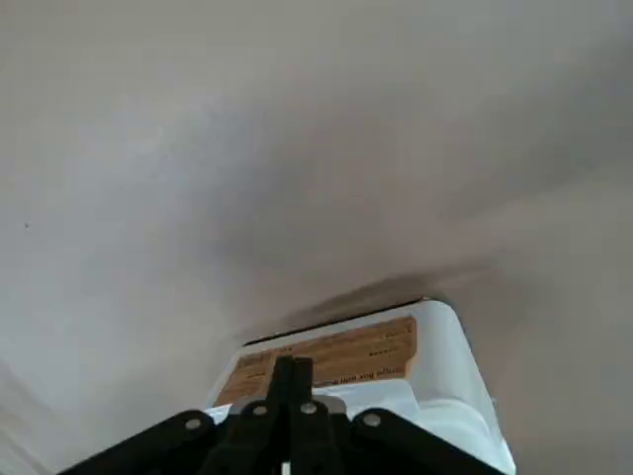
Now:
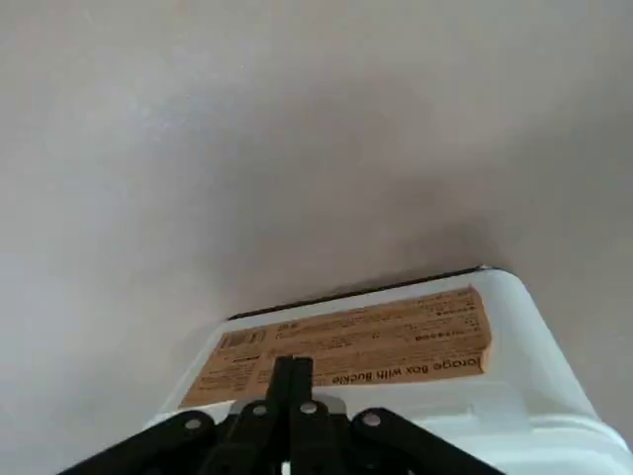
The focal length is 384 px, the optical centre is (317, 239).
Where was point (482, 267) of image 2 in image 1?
[423, 299]
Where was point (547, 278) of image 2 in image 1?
[472, 304]
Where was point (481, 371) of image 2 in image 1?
[403, 375]
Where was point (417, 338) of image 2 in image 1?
[370, 354]
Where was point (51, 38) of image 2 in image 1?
[111, 158]
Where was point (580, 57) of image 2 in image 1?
[462, 160]
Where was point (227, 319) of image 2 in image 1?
[243, 345]
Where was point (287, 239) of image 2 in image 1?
[281, 284]
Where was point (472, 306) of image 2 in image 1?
[409, 329]
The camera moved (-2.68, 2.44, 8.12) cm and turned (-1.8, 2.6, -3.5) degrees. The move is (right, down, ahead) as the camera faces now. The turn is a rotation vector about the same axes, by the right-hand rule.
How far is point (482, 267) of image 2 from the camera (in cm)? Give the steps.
Same point in image 1: (423, 299)
Lens distortion: small
With the camera's turn undone = (423, 299) rotated by (1.8, -2.6, 3.5) degrees = (401, 292)
Shift in x = 401 - 482 = -81 px
Pixels from centre = 401 - 317 = 84 px
Depth = (focal length × move right - pixels from centre × move ahead) / shift = (384 × (-2.68) - 84 × 8.12) / (-81) = (-1029.12 - 682.08) / (-81) = -1711.2 / (-81) = 21.1 cm
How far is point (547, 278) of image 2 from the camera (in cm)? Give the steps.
Same point in image 1: (472, 304)
Lens distortion: small
With the camera's turn undone = (472, 304) rotated by (1.8, -2.6, 3.5) degrees = (448, 299)
Shift in x = 448 - 547 = -99 px
Pixels from centre = 448 - 317 = 131 px
Depth = (focal length × move right - pixels from centre × move ahead) / shift = (384 × (-2.68) - 131 × 8.12) / (-99) = (-1029.12 - 1063.72) / (-99) = -2092.84 / (-99) = 21.1 cm
